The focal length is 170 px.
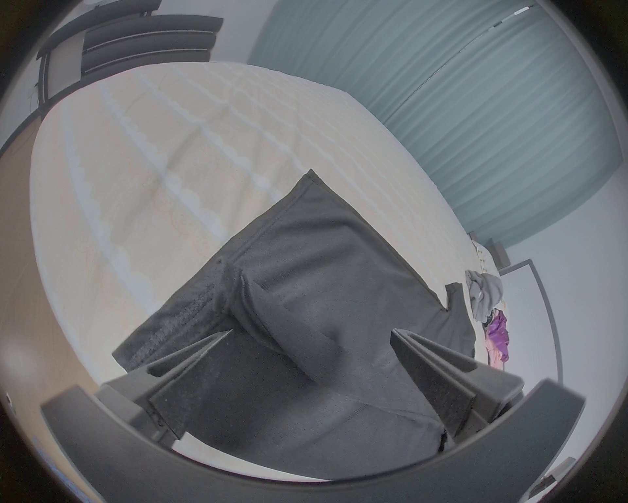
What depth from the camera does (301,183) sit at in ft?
0.67

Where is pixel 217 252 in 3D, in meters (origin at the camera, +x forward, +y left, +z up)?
(0.125, 0.077, -0.001)

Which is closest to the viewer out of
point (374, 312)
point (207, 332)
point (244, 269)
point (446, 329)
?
point (207, 332)

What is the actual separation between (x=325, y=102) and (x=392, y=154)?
0.32 m

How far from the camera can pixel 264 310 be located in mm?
118

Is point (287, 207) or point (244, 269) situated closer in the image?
point (244, 269)

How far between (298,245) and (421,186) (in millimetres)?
723

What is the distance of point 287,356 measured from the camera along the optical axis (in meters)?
0.12

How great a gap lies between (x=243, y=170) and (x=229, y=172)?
0.057ft

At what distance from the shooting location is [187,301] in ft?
0.33

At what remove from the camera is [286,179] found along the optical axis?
198 mm

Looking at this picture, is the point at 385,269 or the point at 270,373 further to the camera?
the point at 385,269

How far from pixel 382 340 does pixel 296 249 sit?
141 mm

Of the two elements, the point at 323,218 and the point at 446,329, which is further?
the point at 446,329

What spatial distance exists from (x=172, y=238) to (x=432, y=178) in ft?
5.65

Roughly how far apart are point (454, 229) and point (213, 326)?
103.6 cm

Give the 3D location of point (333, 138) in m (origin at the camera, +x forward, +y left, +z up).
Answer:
(0.331, -0.046, 0.248)

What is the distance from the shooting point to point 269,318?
0.12 metres

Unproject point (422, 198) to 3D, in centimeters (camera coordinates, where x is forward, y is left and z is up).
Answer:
(53.9, -40.0, 19.3)

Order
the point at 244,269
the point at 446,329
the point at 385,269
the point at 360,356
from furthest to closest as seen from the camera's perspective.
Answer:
the point at 446,329, the point at 385,269, the point at 360,356, the point at 244,269

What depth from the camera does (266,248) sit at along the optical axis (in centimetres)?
14.7

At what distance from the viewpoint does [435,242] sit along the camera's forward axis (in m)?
0.42

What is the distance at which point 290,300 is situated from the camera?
13.9 centimetres
